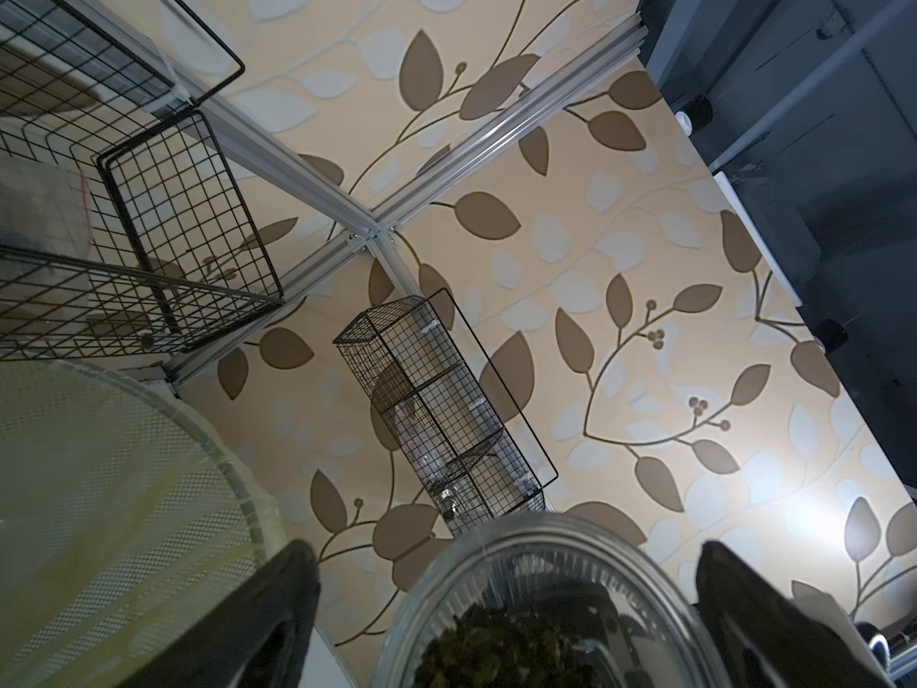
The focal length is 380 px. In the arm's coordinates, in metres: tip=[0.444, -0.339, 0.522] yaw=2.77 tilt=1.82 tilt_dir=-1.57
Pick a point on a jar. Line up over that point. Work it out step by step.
Jar: at (552, 566)
Going straight down, the gripper lands at: (507, 560)
Gap right in the image ~ 0.009 m
Gap up in the image ~ 0.004 m
Image right, in the arm's axes = (cos(yaw), sin(yaw)) = (cos(2.77), sin(2.77)) = (-0.932, 0.363)
Image up, in the arm's axes = (-sin(yaw), cos(yaw)) = (-0.363, -0.932)
Move = gap right * image right + gap up * image up = 0.009 * (-0.932, 0.363) + 0.004 * (-0.363, -0.932) = (-0.010, 0.000) m
Goal = tip + move = (0.444, -0.339) + (-0.010, 0.000) = (0.434, -0.339) m
Distance to move = sqrt((-0.010)**2 + 0.000**2) = 0.010 m
Lined up to begin with (within 0.02 m)? 0.010 < 0.02, so yes
